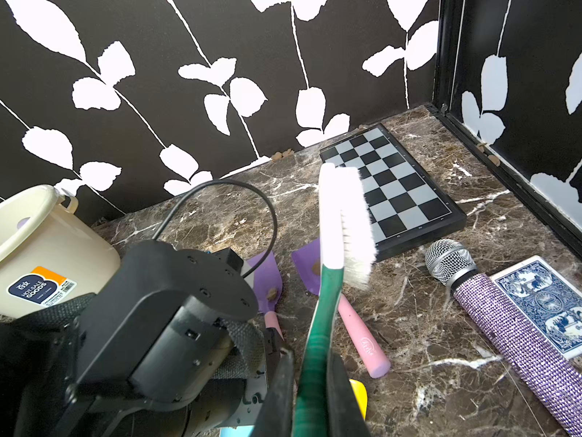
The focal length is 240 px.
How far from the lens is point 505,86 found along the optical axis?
401mm

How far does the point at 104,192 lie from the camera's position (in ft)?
2.304

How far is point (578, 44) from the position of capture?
0.909ft

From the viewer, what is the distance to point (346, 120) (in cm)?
61.2

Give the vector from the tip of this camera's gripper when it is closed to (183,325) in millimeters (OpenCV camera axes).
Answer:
(-56, -7, 21)

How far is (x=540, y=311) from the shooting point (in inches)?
9.26

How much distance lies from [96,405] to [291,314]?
26.8cm

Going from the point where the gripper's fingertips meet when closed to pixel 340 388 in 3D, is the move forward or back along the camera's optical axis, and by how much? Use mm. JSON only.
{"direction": "back", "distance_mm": 22}

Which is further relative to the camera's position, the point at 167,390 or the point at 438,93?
the point at 438,93

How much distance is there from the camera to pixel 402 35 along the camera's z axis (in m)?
0.498

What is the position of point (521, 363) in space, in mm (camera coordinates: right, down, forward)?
(215, 126, 209)

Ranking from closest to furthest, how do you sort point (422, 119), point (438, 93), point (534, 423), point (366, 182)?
point (534, 423) → point (366, 182) → point (422, 119) → point (438, 93)

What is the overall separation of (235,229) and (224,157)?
0.234 metres

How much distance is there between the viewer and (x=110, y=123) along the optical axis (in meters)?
0.585

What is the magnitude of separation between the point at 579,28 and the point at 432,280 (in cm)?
32.9

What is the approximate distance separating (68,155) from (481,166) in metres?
0.886

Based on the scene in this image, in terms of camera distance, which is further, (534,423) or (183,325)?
(534,423)

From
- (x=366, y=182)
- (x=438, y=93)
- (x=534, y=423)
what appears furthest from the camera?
(x=438, y=93)

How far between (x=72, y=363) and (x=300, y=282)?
291 millimetres

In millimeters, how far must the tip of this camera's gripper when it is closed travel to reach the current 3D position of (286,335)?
263

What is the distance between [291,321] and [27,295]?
428 millimetres

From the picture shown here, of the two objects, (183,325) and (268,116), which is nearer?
(183,325)

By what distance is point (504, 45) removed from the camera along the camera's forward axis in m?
0.381

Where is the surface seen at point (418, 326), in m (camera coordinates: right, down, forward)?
(0.156, 0.123, 0.285)

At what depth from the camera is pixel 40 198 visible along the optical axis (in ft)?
1.589

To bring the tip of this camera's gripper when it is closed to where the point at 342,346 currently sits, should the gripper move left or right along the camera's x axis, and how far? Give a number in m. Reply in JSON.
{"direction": "right", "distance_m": 0.059}

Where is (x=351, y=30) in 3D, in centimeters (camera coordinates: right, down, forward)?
(12.3, -35.0, 48.9)
